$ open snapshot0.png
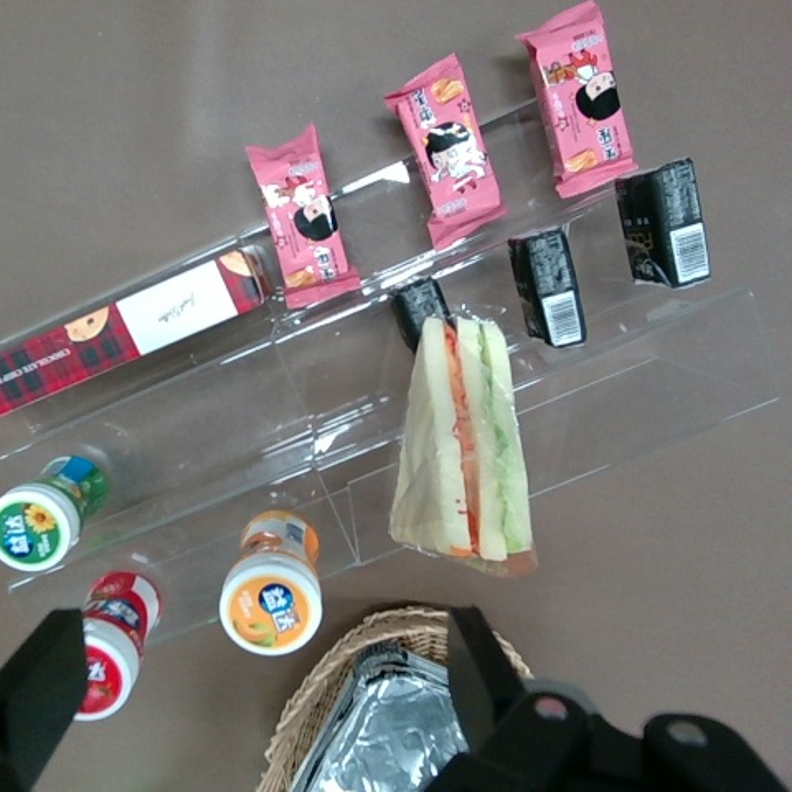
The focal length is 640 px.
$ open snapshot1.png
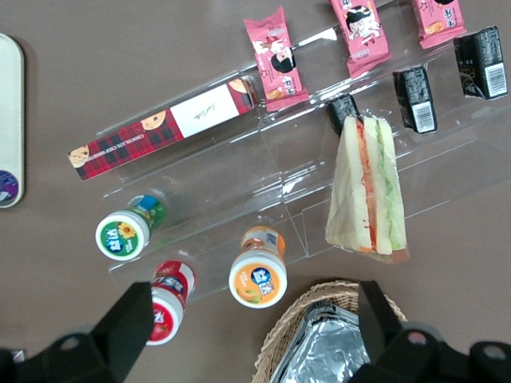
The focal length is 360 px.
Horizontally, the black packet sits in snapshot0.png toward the right.
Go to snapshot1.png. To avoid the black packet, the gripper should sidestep left.
